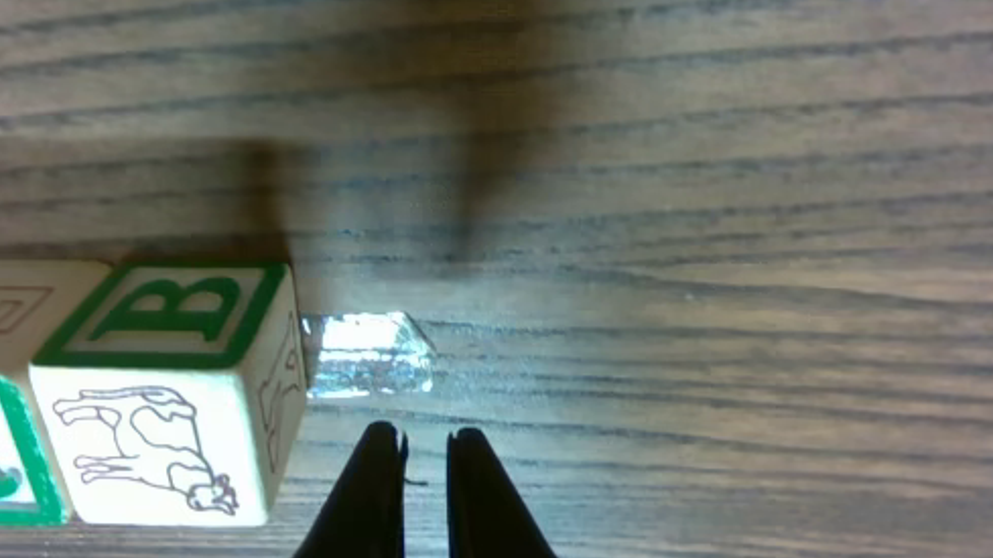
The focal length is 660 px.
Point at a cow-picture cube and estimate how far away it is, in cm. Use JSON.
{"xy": [169, 376], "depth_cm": 8.8}
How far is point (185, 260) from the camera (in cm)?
11.4
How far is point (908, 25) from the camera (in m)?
0.095
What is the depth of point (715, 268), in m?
0.113
